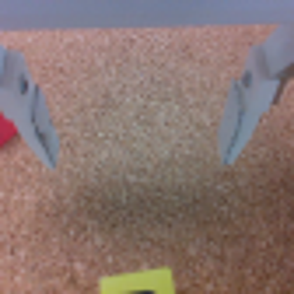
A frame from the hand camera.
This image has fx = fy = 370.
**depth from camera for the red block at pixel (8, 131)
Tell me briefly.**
It's roughly 267 mm from the lens.

